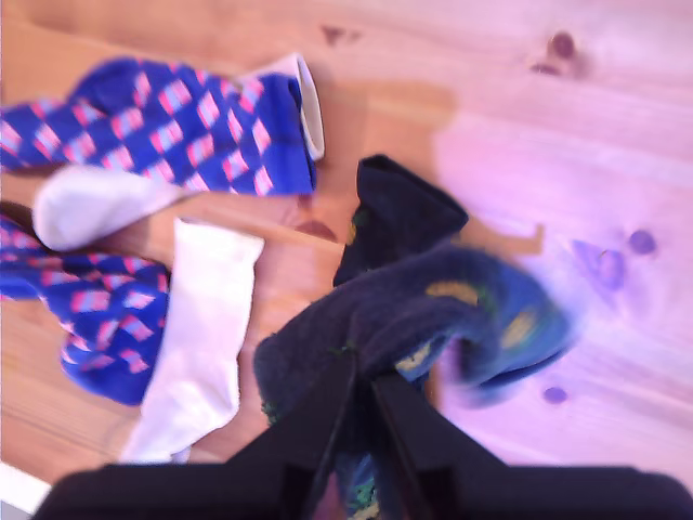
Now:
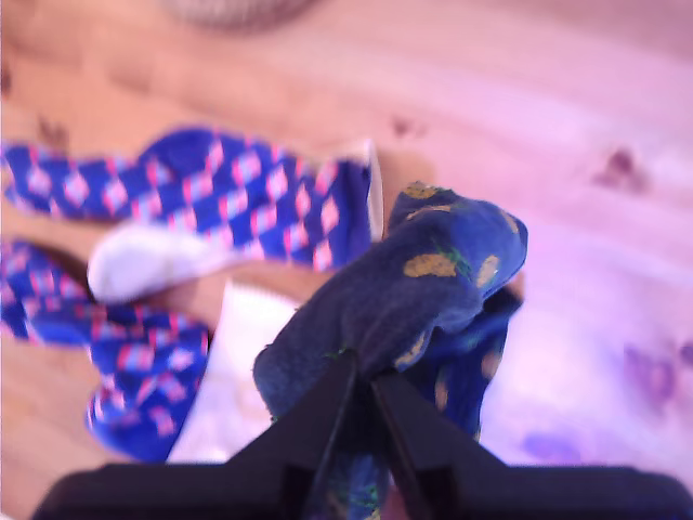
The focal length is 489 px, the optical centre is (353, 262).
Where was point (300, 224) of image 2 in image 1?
[237, 151]
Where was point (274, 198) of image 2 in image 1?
[208, 127]
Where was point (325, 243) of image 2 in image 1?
[262, 166]
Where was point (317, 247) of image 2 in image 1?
[256, 172]
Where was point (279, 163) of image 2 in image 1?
[206, 88]
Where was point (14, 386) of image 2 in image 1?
out of view
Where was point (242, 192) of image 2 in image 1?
[173, 124]
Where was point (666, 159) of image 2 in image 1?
[609, 38]
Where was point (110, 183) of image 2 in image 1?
[40, 129]
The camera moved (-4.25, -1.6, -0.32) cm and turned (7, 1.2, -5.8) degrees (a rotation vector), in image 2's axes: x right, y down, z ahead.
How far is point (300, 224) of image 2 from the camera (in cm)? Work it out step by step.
Match in image 1: (237, 151)
Lens distortion: small
Corrected for the turn = (237, 151) rotated by (-7, -1.2, 5.8) degrees = (237, 201)
Disparity in x = 237 − 300 = -63 px
Pixels from centre = 237 − 353 = -116 px
Depth = (focal length × move right − pixels from centre × move ahead) / disparity = (489 × (-4.25) − (-116) × (-0.32)) / (-63) = (-2078.25 − 37.12) / (-63) = -2115.37 / (-63) = 33.6 cm
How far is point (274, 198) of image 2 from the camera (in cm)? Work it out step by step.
Match in image 1: (208, 127)
Lens distortion: small
Corrected for the turn = (208, 127) rotated by (-7, -1.2, 5.8) degrees = (212, 175)
Disparity in x = 212 − 274 = -62 px
Pixels from centre = 212 − 353 = -141 px
Depth = (focal length × move right − pixels from centre × move ahead) / disparity = (489 × (-4.25) − (-141) × (-0.32)) / (-62) = (-2078.25 − 45.12) / (-62) = -2123.37 / (-62) = 34.2 cm
